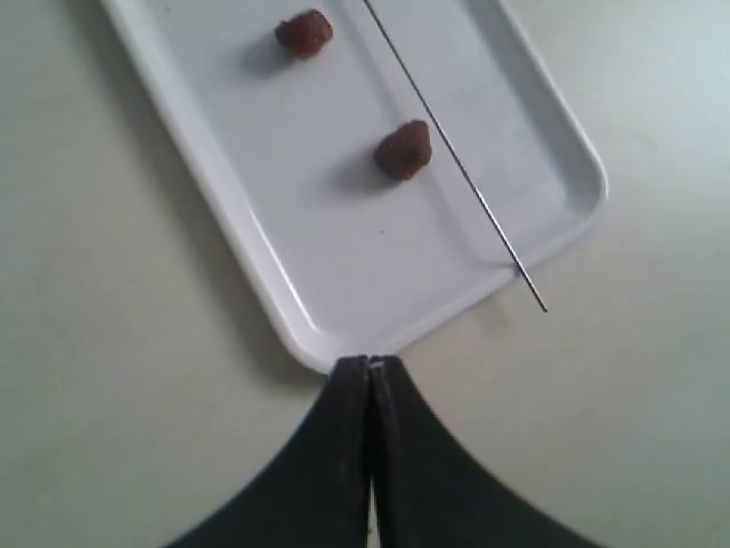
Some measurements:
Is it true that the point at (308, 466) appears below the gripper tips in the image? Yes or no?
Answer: Yes.
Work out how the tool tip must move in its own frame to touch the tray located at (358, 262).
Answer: 0.4 centimetres left / 2.8 centimetres down / 14.7 centimetres forward.
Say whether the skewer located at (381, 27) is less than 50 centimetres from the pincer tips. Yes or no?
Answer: Yes.
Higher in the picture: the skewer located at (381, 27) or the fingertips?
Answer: The skewer located at (381, 27).
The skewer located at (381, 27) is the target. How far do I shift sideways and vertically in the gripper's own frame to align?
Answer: 0.8 centimetres right / 7.6 centimetres up.
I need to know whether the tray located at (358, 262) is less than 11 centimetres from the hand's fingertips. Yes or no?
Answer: No.
